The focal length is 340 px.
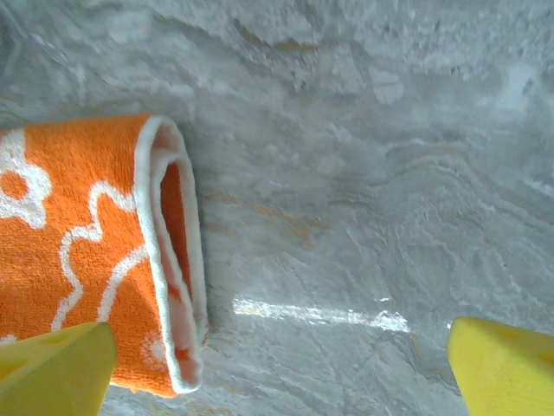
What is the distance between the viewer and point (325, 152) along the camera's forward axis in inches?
5.76

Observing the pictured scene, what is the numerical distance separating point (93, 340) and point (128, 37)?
142 millimetres

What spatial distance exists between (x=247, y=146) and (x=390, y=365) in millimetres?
119

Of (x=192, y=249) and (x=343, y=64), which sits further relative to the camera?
(x=192, y=249)

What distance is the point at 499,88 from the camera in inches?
4.96

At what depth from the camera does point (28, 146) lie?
0.151m

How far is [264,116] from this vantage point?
0.496 feet

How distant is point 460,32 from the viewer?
0.127 m

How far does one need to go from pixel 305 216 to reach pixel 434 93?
0.072 meters

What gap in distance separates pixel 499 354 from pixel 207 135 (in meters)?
0.136

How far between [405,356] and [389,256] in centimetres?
4.7

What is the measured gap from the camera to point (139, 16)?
160 mm

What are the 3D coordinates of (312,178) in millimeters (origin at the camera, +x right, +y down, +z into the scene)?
(15, -13, 149)

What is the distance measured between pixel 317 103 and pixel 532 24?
0.081 m

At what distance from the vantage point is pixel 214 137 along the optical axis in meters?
0.159

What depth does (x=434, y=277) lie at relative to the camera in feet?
0.465

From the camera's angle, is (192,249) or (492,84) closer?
(492,84)

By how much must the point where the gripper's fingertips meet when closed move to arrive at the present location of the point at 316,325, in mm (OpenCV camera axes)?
(17, 20, 65)

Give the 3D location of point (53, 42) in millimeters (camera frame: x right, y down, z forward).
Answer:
(-117, -86, 175)

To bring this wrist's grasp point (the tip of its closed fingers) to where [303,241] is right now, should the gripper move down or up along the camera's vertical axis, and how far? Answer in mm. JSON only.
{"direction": "up", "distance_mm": 20}

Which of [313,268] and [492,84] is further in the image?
[313,268]

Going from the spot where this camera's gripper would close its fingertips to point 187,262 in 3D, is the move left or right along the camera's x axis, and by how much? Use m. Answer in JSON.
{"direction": "left", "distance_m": 0.043}

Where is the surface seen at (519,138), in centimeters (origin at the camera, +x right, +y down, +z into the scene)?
(9.1, -2.7, 12.7)

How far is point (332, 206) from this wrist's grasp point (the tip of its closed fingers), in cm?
7.0

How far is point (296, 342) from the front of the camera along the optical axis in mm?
162
